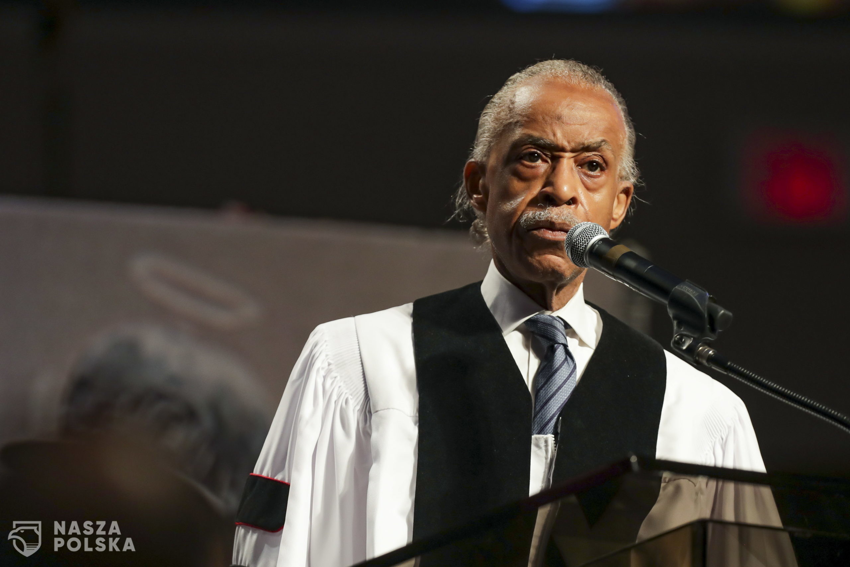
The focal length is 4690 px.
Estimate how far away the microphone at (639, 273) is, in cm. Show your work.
Opposite edges: (568, 232), (726, 329)
Real size across the line of sight ≈ 17.5 cm
Size in pixels = √((726 − 568)² + (329 − 232)²) = 185 px
Distance from the camera = focal length × real size / size in pixels = 4690 × 17.5 / 185 = 443.6 cm
